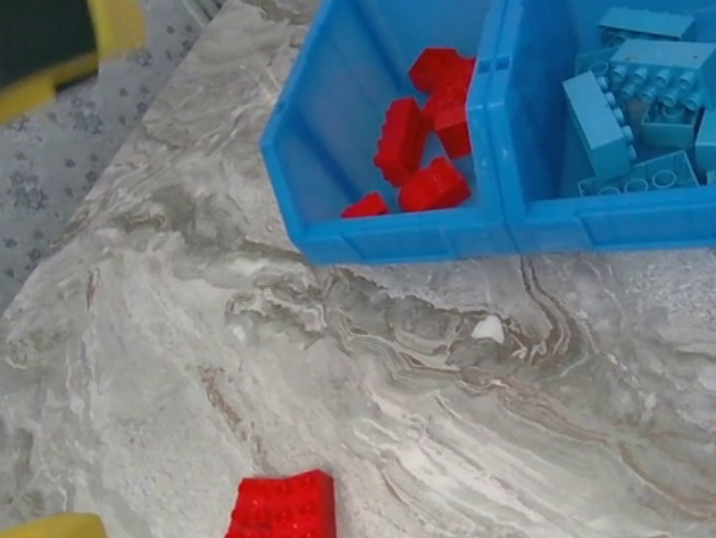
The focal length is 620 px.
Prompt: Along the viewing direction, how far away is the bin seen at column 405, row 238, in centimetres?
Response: ~39 centimetres

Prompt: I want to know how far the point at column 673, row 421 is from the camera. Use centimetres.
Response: ~30 centimetres

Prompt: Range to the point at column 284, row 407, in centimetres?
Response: ~42 centimetres

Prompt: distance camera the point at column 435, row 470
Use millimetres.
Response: ~345 millimetres

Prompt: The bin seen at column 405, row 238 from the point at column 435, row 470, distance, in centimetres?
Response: ~14 centimetres

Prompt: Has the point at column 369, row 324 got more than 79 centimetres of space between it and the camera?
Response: No

